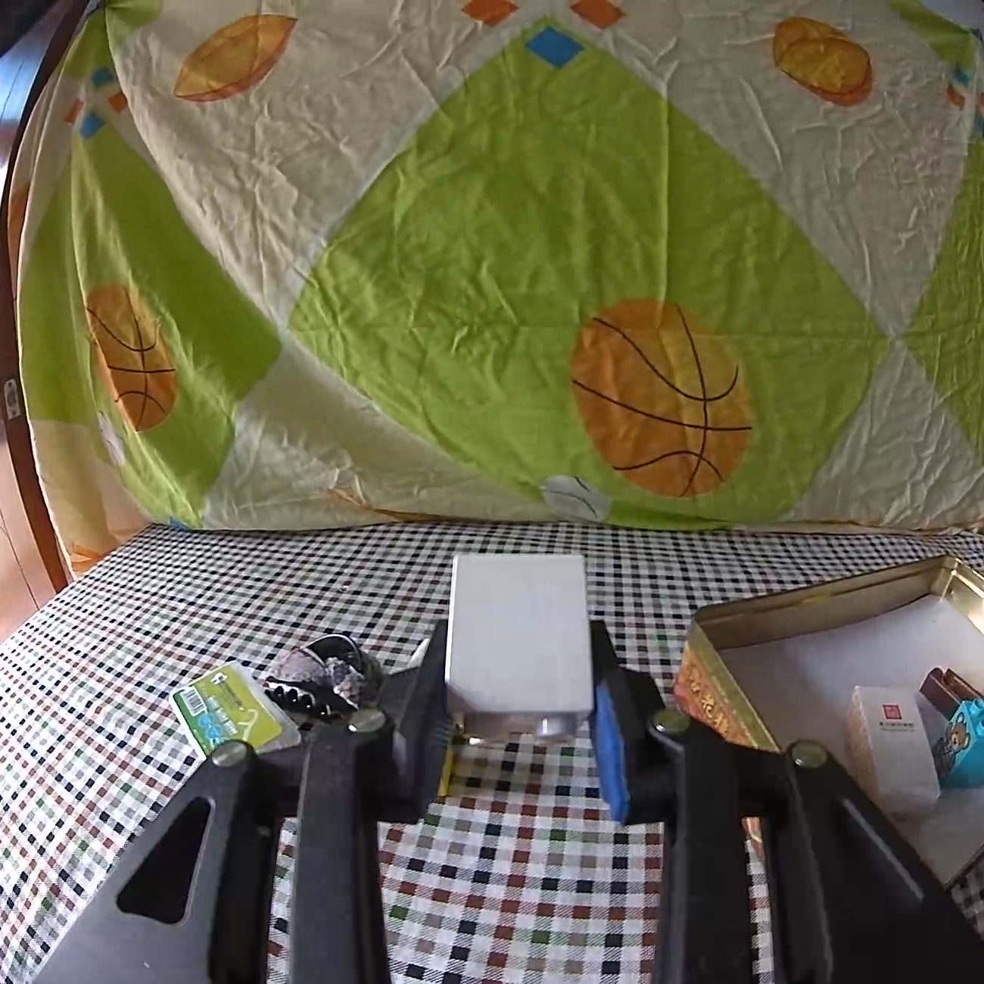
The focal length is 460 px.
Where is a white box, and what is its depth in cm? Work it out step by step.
Location: (518, 667)
Edges: (447, 646), (590, 646)
Apparent size = 590 - 447 = 143 px
True size ≈ 3.1 cm
Distance from the camera = focal length · true size / apparent size = 460 · 3.1 / 143 = 10.0 cm
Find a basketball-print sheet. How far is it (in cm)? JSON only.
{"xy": [669, 264], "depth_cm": 30.2}
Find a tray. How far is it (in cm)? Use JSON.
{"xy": [770, 671], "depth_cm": 24.1}
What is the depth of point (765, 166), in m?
0.259
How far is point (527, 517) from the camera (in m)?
0.432
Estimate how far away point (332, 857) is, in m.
0.044
